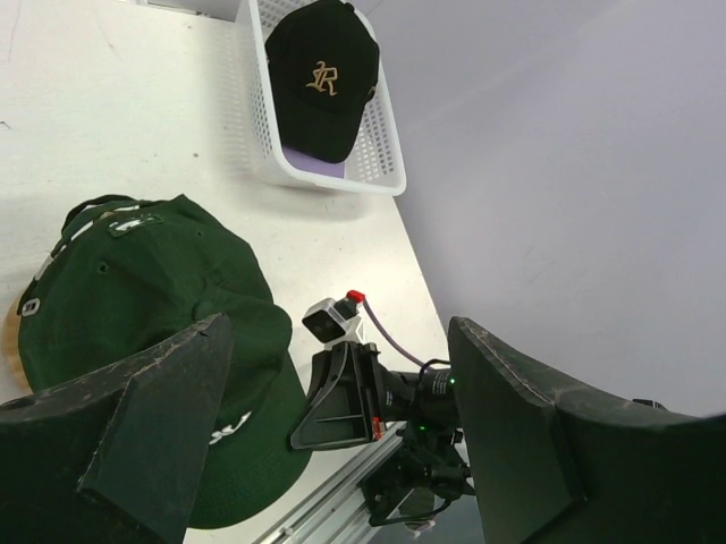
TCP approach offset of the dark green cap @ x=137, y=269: 0.100 m
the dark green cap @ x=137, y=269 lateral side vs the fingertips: left
